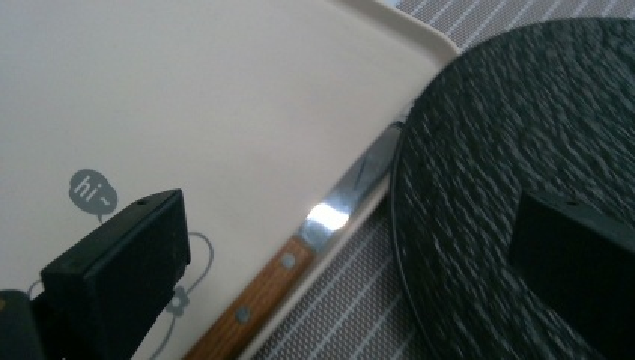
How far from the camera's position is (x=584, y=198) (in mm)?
141

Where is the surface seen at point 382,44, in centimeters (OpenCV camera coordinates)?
(3.8, -7.9, 19.1)

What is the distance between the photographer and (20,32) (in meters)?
0.208

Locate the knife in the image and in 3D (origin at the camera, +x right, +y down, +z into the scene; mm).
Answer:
[262,295], at (-23, 49, 138)

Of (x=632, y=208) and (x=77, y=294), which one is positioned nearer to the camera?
(x=77, y=294)

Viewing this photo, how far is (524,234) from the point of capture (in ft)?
0.279

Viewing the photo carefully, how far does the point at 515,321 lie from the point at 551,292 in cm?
5.3

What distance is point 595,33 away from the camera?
0.163 meters

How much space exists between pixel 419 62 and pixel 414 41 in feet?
0.042

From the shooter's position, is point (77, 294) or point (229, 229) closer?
point (77, 294)

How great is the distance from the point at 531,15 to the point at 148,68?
0.234 m

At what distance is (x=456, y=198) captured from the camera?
0.456ft

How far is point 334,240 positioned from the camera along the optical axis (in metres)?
0.149

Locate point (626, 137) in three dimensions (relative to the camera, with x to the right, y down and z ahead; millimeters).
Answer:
(143, -20, 151)

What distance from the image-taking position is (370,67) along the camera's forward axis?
7.34 inches

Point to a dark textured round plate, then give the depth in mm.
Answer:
(497, 151), 147 mm

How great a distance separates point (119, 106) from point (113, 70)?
0.090ft

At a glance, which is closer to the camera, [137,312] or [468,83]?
[137,312]

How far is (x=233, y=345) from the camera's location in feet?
0.427
